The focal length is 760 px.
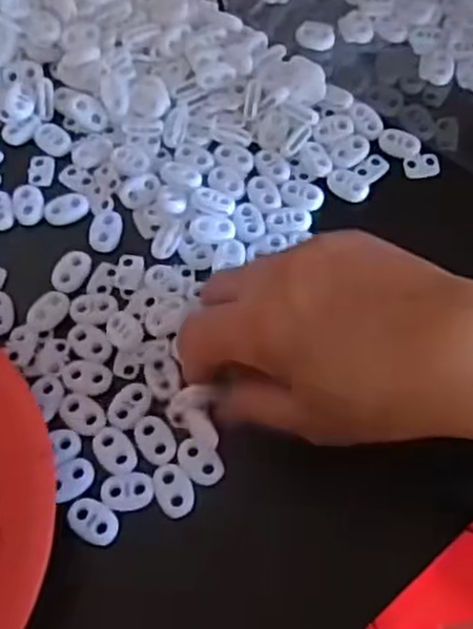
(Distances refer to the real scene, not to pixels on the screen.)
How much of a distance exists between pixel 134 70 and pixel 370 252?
195mm

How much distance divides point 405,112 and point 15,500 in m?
0.27

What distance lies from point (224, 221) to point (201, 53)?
0.328ft

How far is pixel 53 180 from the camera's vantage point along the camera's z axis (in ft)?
1.32

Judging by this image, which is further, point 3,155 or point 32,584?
point 3,155

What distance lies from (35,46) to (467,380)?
30.2 centimetres

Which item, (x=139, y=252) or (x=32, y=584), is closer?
(x=32, y=584)

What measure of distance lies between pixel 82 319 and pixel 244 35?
0.19m

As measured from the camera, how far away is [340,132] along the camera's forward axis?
40.1cm

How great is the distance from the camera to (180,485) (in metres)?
0.33

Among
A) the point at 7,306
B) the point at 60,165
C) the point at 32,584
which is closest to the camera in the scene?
the point at 32,584

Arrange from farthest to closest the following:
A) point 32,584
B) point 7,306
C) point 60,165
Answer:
point 60,165 → point 7,306 → point 32,584

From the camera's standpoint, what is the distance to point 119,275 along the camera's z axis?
0.37m

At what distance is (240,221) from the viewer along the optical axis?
381 mm

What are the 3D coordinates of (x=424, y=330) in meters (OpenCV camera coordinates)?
(0.066, 0.005, 0.263)

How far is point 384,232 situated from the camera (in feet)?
1.32

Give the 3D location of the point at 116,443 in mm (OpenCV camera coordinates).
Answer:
(-52, 56, 337)

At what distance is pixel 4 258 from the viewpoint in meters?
0.38

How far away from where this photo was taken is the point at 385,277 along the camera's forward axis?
276mm

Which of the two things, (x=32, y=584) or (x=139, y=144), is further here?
(x=139, y=144)

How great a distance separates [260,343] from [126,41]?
0.725ft

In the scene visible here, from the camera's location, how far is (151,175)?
392mm

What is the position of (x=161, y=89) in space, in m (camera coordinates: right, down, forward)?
(-0.041, -0.122, 0.410)
